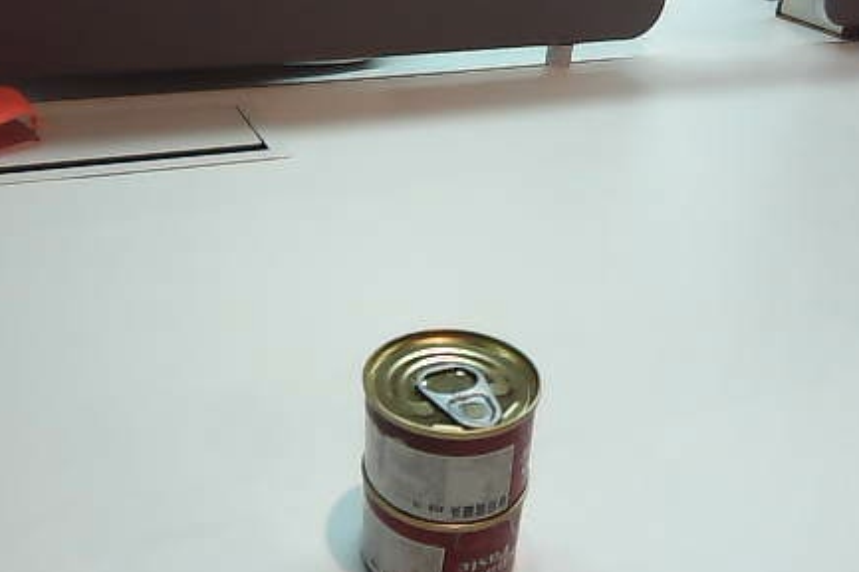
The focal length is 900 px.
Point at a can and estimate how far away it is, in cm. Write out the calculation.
Position in the image: (451, 394)
Edges: (451, 330), (451, 521)
Size in the image = 521 - 330 = 191 px
Real size ≈ 5.8 cm
Distance from the camera = focal length × real size / size in the image = 900 × 5.8 / 191 = 27.3 cm
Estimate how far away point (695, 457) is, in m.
0.359
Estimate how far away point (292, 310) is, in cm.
44.1
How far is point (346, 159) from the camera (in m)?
0.613
